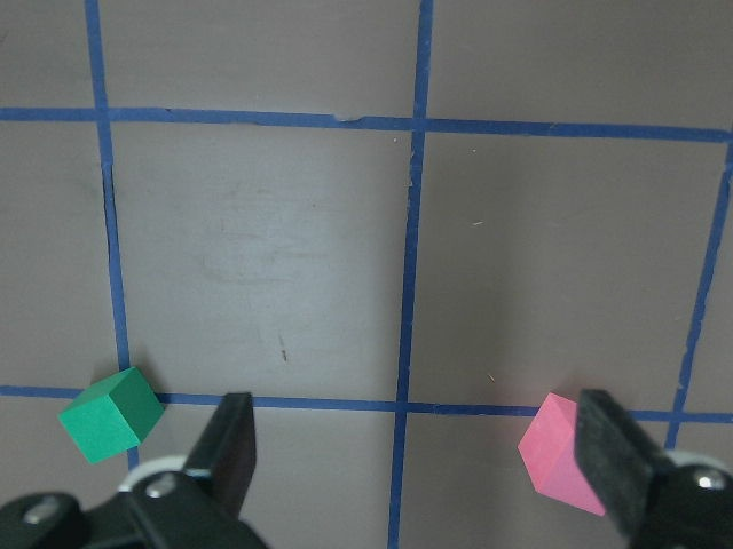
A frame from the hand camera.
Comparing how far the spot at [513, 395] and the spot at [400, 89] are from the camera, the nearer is the spot at [400, 89].
